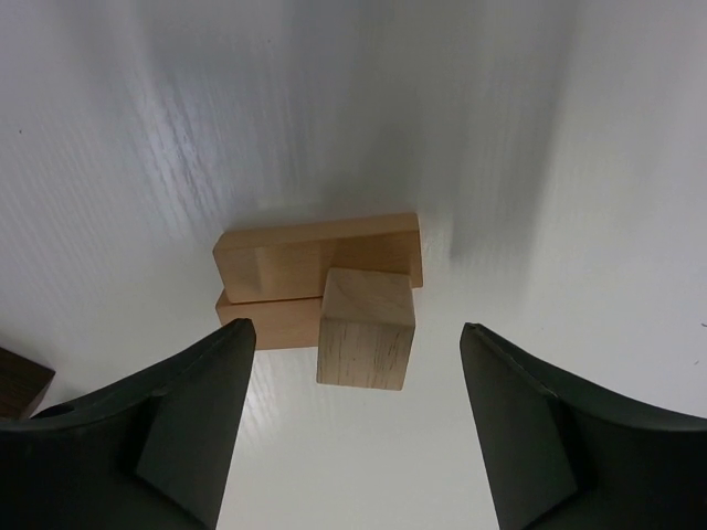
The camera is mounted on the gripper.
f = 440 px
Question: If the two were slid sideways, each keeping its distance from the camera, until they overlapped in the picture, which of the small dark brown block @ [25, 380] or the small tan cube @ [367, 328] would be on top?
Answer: the small tan cube

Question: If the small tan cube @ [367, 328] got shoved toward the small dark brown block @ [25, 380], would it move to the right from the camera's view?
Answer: no

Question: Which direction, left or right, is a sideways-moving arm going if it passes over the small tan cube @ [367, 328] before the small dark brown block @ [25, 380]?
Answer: left

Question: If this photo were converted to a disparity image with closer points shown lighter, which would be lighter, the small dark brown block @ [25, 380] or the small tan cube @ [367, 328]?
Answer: the small tan cube

